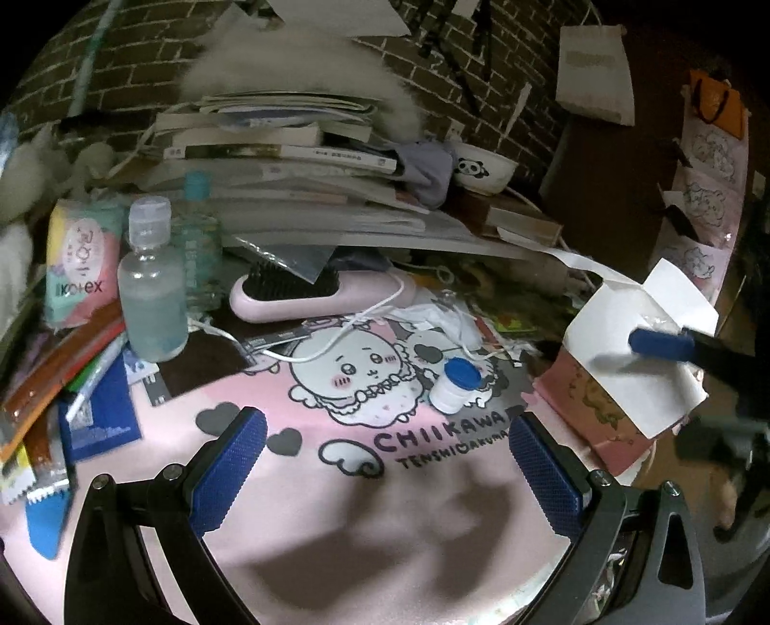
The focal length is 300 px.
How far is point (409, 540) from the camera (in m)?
0.132
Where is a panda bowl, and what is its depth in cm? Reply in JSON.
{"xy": [485, 172], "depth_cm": 33.6}
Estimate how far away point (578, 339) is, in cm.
21.4
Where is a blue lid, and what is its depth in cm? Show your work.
Location: (458, 369)
Edge pixels: (449, 359), (477, 388)
Apparent size = sqrt((477 - 449)**2 + (388 - 359)**2) = 40 px
Physical size ~ 3.0 cm
Depth = focal length * physical size / apparent size = 300 * 3.0 / 40 = 22.5 cm
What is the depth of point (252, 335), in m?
0.216
